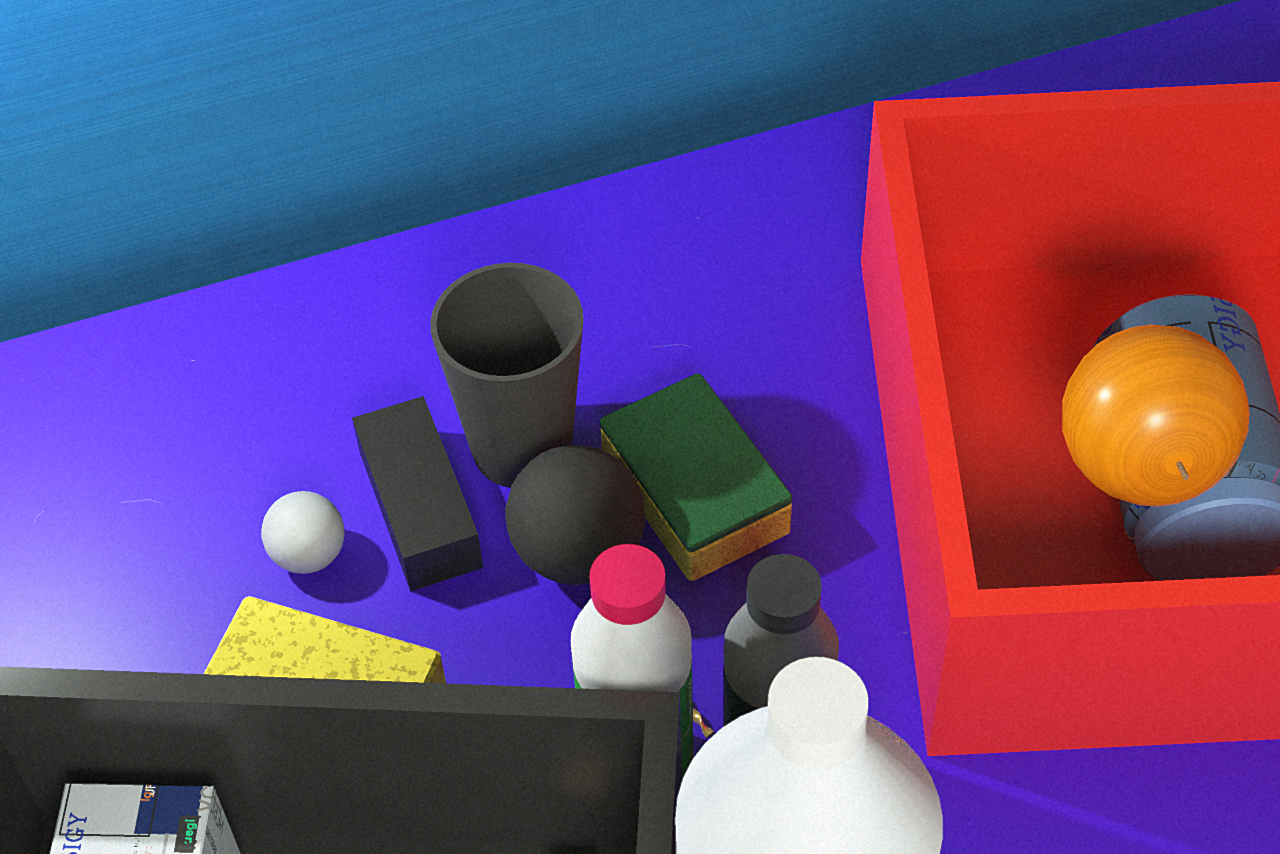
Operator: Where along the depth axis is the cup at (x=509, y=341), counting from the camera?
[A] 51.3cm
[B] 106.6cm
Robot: B
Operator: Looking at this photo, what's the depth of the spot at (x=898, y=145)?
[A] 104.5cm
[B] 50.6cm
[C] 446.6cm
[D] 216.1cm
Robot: A
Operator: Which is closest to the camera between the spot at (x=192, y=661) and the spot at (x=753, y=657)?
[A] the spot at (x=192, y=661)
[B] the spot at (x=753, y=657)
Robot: B
